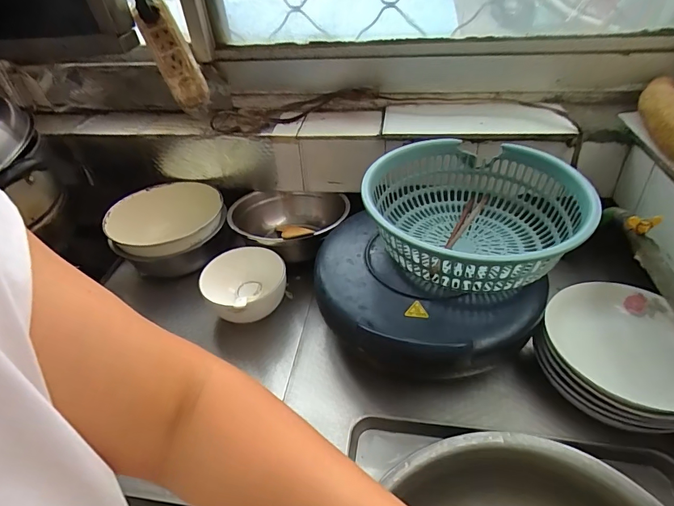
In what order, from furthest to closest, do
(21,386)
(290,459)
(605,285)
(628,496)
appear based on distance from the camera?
(605,285) > (628,496) > (290,459) > (21,386)

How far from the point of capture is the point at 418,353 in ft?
1.609

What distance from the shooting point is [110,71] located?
2.538ft

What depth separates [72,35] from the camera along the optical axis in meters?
0.672

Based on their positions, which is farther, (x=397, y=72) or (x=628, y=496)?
(x=397, y=72)

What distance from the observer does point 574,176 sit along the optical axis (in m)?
0.530

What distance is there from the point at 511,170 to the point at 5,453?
625 mm

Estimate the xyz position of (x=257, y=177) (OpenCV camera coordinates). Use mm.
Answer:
(-152, -143, 778)

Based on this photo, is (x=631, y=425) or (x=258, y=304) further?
(x=258, y=304)

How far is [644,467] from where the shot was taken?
1.506 ft

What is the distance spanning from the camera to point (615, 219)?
567 mm

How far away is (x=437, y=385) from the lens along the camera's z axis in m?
0.531

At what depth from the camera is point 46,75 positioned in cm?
81.4

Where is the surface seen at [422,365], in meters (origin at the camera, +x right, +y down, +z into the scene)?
(0.104, 0.137, 0.498)

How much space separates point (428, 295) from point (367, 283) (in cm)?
8.0

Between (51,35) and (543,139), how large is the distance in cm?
82.4

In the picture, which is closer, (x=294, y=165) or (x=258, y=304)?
(x=258, y=304)

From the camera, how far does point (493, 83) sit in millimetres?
708

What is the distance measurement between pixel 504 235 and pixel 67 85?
2.859 feet

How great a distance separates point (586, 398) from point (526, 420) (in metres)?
0.079

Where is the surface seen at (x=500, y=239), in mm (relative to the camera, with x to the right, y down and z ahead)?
(233, -19, 580)

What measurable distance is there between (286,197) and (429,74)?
1.112 feet

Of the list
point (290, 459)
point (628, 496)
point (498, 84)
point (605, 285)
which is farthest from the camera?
point (498, 84)
